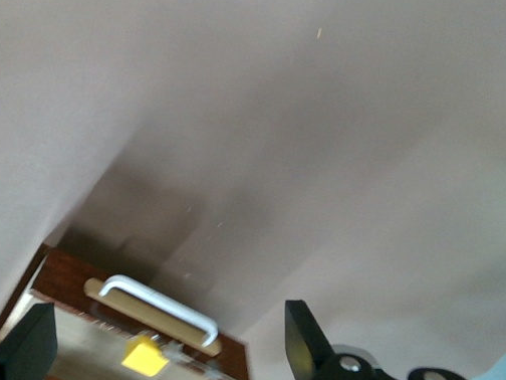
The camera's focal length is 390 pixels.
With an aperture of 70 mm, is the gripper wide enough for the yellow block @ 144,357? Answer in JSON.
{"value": true}
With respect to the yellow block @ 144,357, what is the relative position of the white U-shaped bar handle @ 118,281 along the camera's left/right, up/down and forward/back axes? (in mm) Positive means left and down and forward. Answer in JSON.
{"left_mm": 27, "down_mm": -109, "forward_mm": -29}
